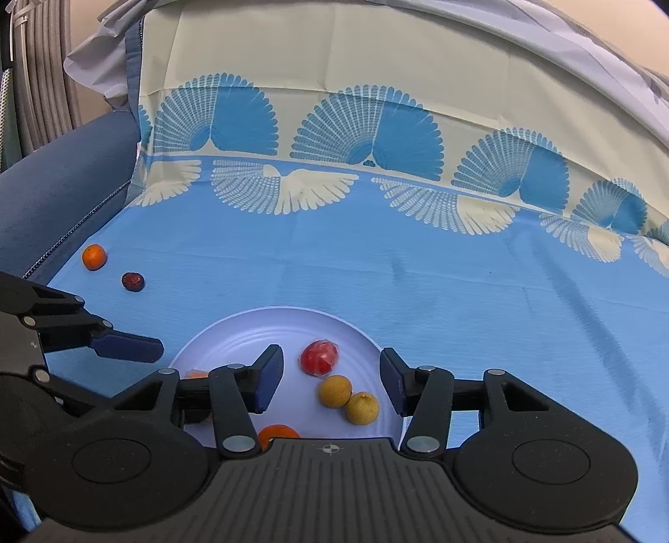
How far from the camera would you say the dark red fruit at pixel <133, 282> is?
It's 32.8 centimeters away.

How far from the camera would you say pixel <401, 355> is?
It's 29.2 centimeters away.

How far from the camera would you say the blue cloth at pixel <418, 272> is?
It's 38.2 centimeters away.

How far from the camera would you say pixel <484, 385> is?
It's 8.3 centimeters away.

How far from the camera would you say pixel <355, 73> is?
It's 45.9 centimeters away.

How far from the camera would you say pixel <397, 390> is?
It's 9.9 centimeters away.

